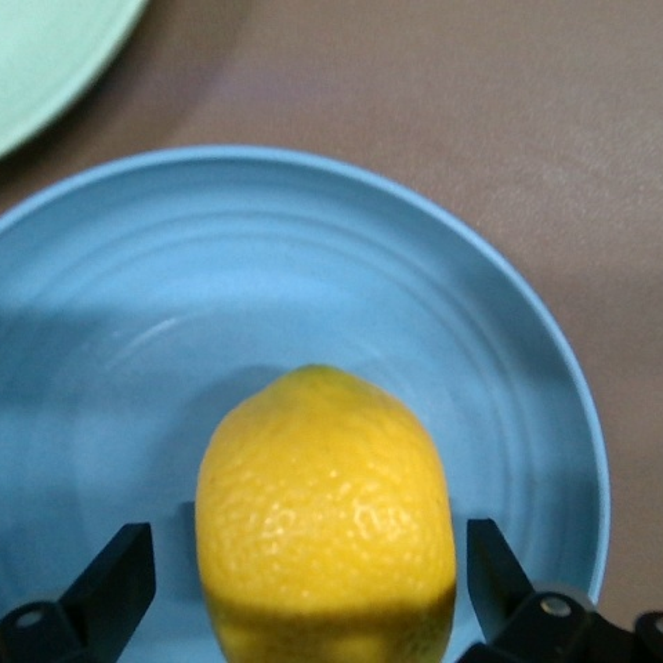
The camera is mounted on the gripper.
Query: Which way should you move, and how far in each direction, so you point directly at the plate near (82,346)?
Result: 6.2cm to the left and 5.8cm up.
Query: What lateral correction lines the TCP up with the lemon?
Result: 0.6cm to the right.
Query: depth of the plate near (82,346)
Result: 14.6cm.
